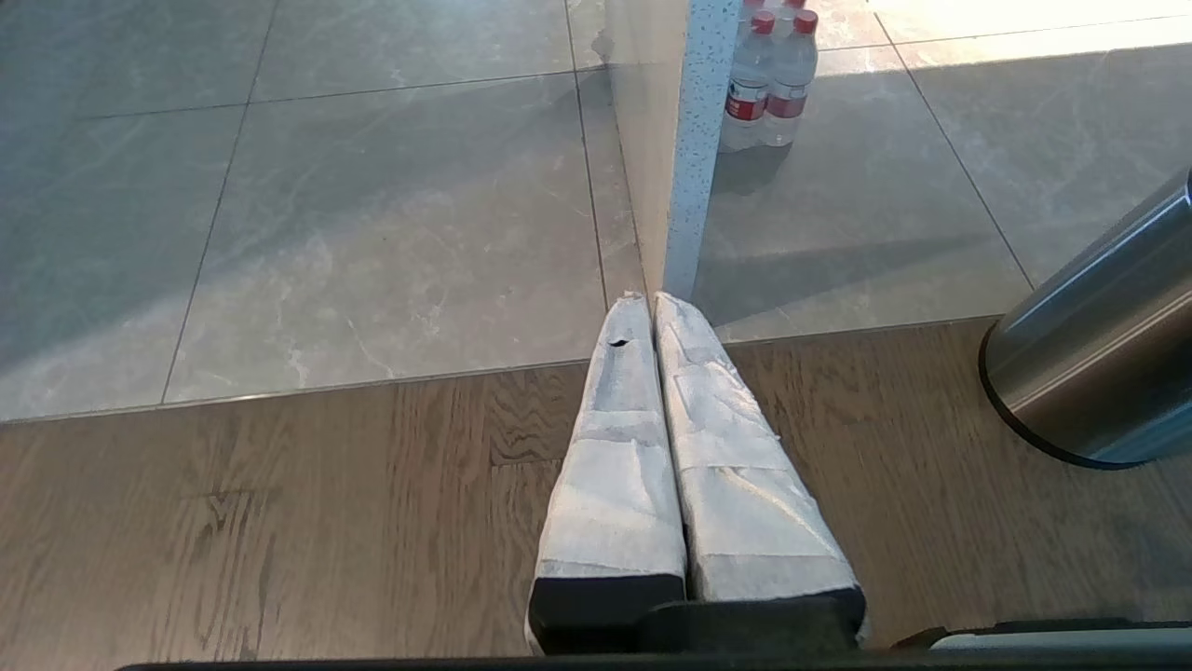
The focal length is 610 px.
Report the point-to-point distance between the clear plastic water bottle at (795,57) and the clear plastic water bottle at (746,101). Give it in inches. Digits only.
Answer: 4
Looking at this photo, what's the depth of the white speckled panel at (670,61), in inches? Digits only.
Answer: 21
